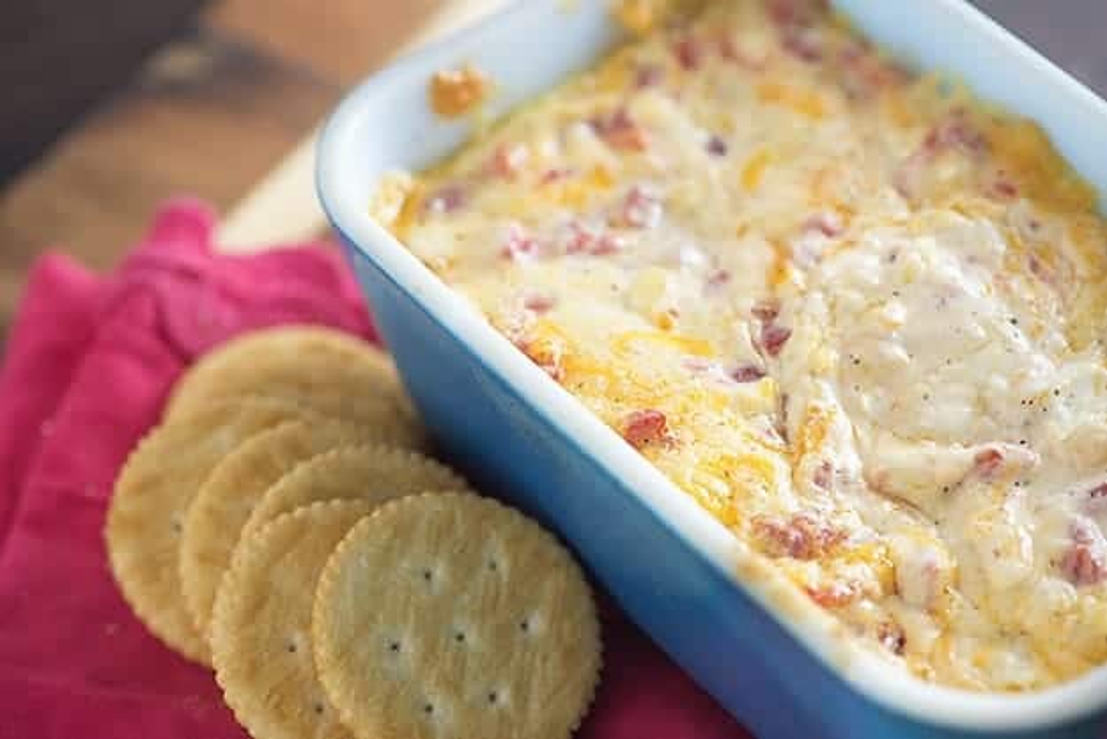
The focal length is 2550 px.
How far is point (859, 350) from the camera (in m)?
0.389
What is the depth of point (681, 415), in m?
0.385
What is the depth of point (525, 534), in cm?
41.3
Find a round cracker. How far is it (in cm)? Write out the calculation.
Position in the image: (167, 507)
Opposite edges: (135, 612), (215, 403)
Apparent size = √((215 − 135)² + (612 − 403)²) = 224 px
True size ≈ 3.9 cm
Depth = focal length × true size ÷ apparent size = 2550 × 3.9 ÷ 224 = 44.4 cm
